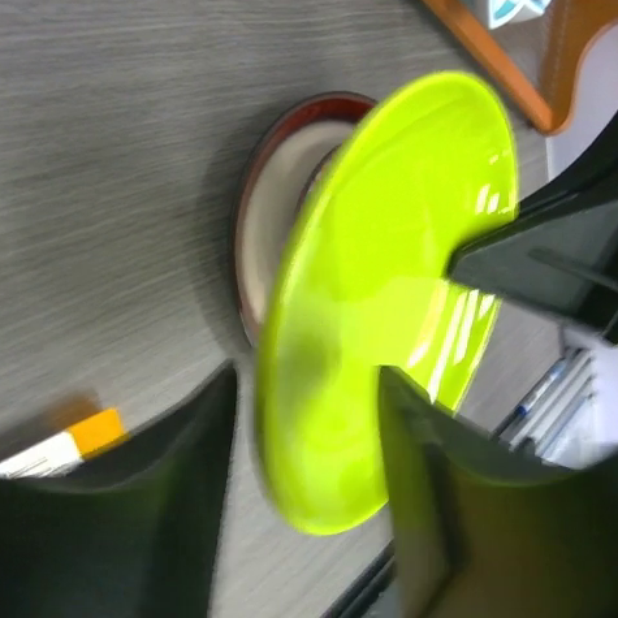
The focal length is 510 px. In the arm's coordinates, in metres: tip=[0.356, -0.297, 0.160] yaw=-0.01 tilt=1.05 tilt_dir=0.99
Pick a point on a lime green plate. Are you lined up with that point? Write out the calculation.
Lime green plate: pixel (420, 181)
Spot straight below the gripper: (307, 370)
Offset right in the picture ~ 0.045 m
Offset up in the picture ~ 0.060 m
Picture right, in the arm's axes = (cos(yaw), sin(yaw)) = (cos(-0.01), sin(-0.01)) = (1.000, -0.010)
Picture up, in the arm's axes = (-sin(yaw), cos(yaw)) = (0.010, 1.000)
Move = offset right * picture right + offset up * picture up = 0.045 * (1.000, -0.010) + 0.060 * (0.010, 1.000) = (0.046, 0.060) m
Goal = tip + move = (0.356, -0.297) + (0.046, 0.060) = (0.402, -0.237) m
Distance to move = sqrt(0.046**2 + 0.060**2) = 0.076 m
Lined up (within 0.02 m)? 0.076 >= 0.02, so no
